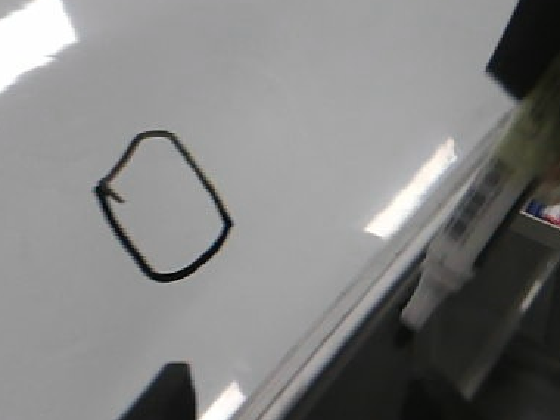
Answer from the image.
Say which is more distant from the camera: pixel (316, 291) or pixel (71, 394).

pixel (316, 291)

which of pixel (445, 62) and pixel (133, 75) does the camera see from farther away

pixel (445, 62)

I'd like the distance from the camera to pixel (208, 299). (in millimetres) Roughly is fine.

361 millimetres

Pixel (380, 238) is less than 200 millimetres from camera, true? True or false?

false

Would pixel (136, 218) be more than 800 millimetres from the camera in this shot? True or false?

false

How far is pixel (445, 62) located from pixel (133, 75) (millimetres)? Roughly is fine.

220 millimetres

